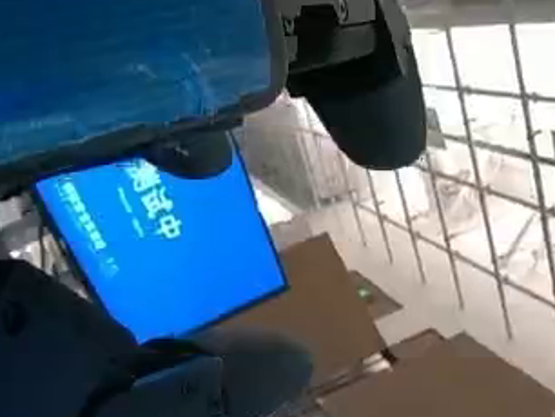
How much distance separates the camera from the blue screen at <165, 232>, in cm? 136.2 centimeters
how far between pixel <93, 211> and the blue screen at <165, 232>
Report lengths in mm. 142 millimeters
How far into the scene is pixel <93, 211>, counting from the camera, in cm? 130.1 centimeters
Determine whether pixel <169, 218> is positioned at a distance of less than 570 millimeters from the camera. no
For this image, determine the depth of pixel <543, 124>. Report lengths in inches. 139.9 inches
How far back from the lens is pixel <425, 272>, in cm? 472.2 centimeters
